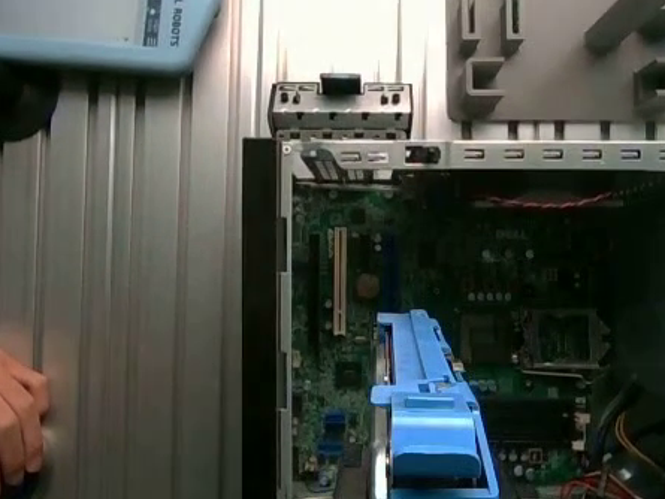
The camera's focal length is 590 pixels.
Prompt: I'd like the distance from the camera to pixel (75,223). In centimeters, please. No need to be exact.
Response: 52 cm

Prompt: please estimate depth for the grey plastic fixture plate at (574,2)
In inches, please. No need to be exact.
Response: 19 in

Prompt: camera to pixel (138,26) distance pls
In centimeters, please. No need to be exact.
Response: 48 cm

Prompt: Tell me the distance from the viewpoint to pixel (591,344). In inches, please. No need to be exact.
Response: 18 in

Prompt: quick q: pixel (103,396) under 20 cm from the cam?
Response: no

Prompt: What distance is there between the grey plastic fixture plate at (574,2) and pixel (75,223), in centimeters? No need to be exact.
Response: 46 cm

